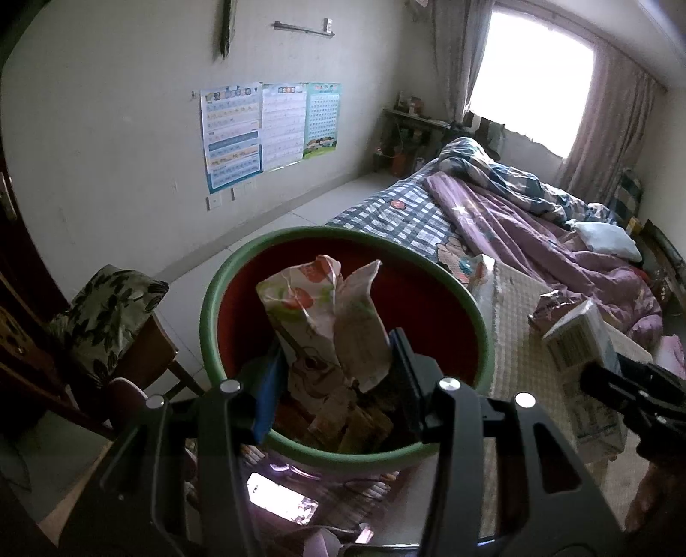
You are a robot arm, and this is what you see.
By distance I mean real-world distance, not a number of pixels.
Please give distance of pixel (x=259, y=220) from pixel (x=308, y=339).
The segment joining pixel (x=259, y=220) and pixel (x=308, y=339) has a length of 175 cm.
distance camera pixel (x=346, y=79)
The z-distance from the camera to pixel (x=346, y=79) is 166 cm.
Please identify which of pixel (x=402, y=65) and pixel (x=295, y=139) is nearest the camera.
Between pixel (x=402, y=65) and pixel (x=295, y=139), the one that comes first in depth is pixel (x=295, y=139).
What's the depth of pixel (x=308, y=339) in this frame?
Relative to the camera, pixel (x=308, y=339) sits at a depth of 10 cm.
